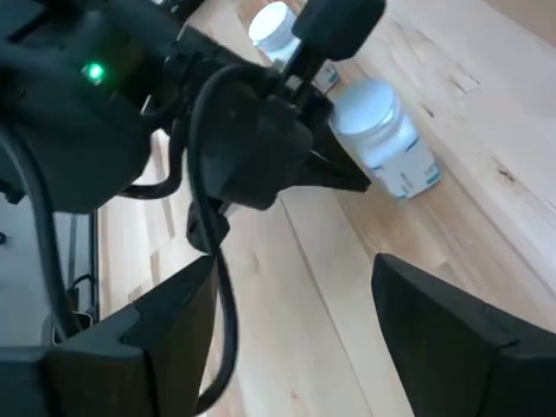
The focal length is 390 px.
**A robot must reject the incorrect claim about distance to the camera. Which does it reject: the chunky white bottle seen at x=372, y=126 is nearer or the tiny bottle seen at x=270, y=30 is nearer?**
the tiny bottle is nearer

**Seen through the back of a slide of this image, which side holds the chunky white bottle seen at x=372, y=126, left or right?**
left

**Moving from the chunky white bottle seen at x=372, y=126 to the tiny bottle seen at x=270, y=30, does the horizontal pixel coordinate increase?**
no

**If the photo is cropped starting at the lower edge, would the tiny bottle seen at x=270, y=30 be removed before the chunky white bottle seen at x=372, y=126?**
no

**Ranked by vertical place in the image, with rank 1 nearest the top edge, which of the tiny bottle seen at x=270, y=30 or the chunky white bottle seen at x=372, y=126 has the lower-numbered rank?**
the tiny bottle

